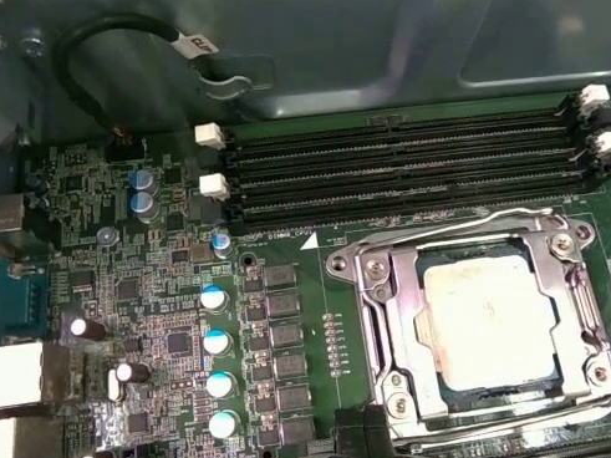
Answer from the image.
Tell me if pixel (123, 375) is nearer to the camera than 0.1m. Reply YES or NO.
NO
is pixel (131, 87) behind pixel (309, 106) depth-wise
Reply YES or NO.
NO
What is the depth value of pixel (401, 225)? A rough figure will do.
0.18m
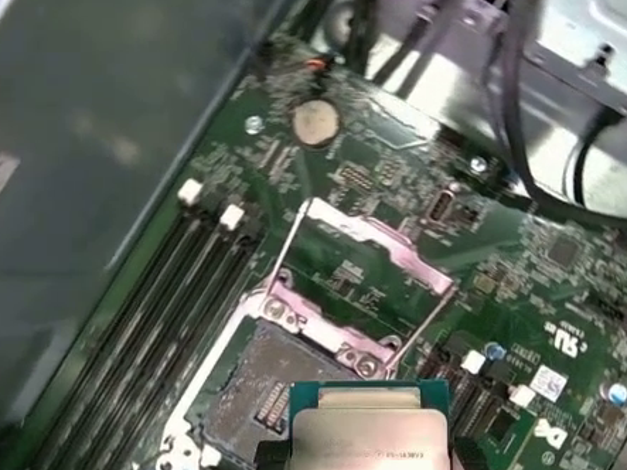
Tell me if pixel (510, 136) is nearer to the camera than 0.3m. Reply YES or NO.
YES
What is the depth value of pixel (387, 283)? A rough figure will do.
0.24m
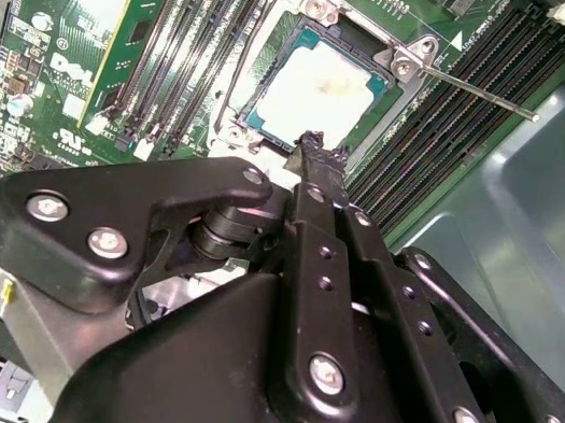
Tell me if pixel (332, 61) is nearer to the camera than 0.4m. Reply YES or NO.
YES
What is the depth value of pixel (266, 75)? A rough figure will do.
0.19m
